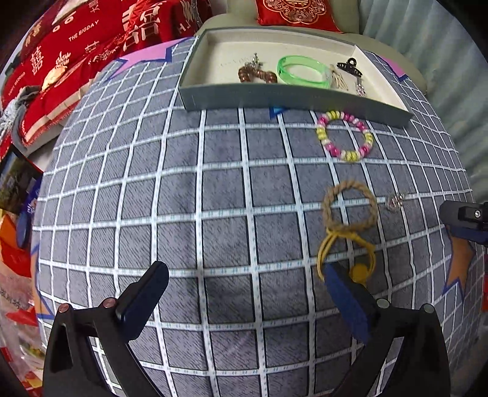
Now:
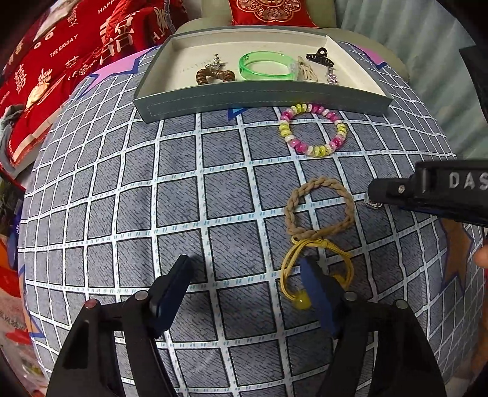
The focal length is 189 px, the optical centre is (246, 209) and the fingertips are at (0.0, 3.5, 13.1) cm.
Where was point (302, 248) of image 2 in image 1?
[335, 238]
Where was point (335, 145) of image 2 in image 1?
[363, 152]
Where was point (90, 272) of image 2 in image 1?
[121, 253]
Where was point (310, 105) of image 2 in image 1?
[343, 113]
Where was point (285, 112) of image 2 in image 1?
[321, 117]
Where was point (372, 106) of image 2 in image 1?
[394, 118]
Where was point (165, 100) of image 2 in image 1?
[210, 92]
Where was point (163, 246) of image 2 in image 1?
[208, 230]
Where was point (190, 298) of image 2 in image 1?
[232, 281]
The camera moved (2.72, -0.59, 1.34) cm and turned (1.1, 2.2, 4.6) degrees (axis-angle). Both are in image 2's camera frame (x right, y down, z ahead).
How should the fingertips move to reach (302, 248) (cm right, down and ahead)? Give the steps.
In image 1: (335, 238)
Lens distortion: too large to triangulate
Depth: about 12.3 cm
Right of the camera: about 3.9 cm
Down from the camera: about 2.7 cm
From the fingertips = (right, down, depth) - fingertips = (3.9, 2.7, 12.3) - (0.0, 3.5, 13.1) = (3.9, -0.8, -0.8) cm
Between the fingers? maybe
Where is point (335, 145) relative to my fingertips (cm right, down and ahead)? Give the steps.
In image 1: (363, 152)
Lens distortion: too large to triangulate
Depth: about 14.8 cm
Right of the camera: about 8.0 cm
Down from the camera: about -5.6 cm
From the fingertips = (right, down, depth) - fingertips = (8.0, -5.6, 14.8) - (0.0, 3.5, 13.1) = (8.0, -9.1, 1.7) cm
Between the fingers? no
